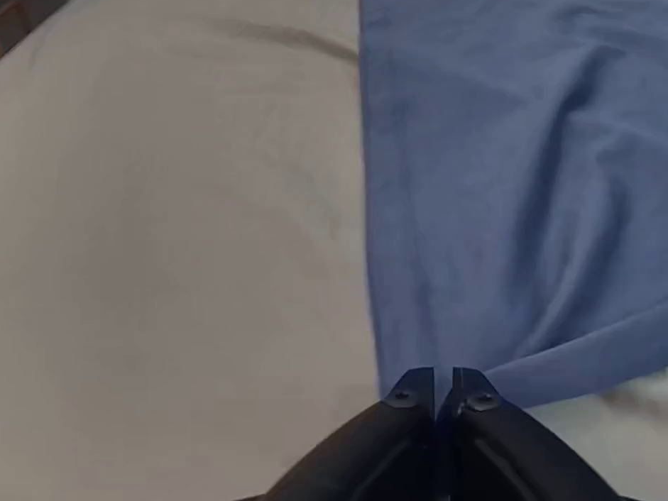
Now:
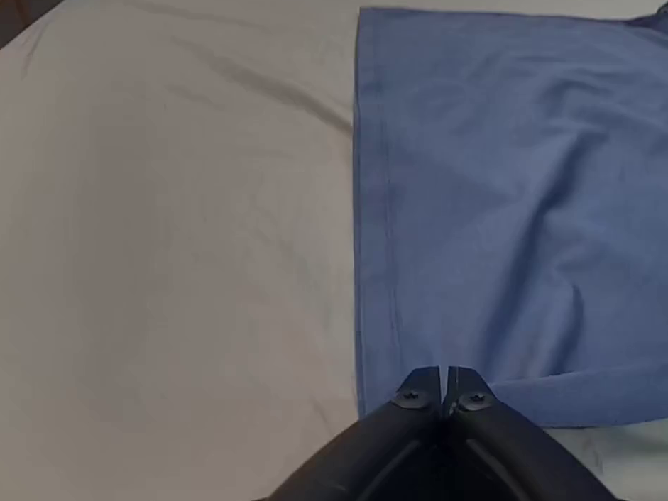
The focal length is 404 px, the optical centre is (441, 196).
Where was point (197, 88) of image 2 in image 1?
[202, 46]
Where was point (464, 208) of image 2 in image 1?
[481, 115]
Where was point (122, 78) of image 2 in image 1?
[127, 51]
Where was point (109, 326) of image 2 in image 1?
[106, 266]
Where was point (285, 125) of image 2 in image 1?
[291, 63]
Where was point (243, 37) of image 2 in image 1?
[246, 0]
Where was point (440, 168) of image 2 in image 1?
[453, 82]
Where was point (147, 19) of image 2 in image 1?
[150, 2]
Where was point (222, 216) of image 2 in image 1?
[226, 147]
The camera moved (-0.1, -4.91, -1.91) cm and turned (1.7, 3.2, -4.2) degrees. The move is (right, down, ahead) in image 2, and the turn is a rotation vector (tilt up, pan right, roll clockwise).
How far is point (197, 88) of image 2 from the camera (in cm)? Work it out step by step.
Match in image 1: (202, 46)
Lens distortion: too large to triangulate
Estimated depth ≈ 35.2 cm
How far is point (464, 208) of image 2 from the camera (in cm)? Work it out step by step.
Match in image 1: (481, 115)
Lens distortion: small
With the camera's turn undone = (481, 115) rotated by (-1.7, -3.2, 4.2) degrees = (464, 130)
Disparity in y = 130 - 208 = -78 px
Pixels from centre = 130 - 196 = -66 px
Depth = (focal length · move down - pixels from centre · move ahead) / disparity = (404 · (-4.91) - (-66) · (-1.91)) / (-78) = (-1983.64 - 126.06) / (-78) = -2109.7 / (-78) = 27.0 cm
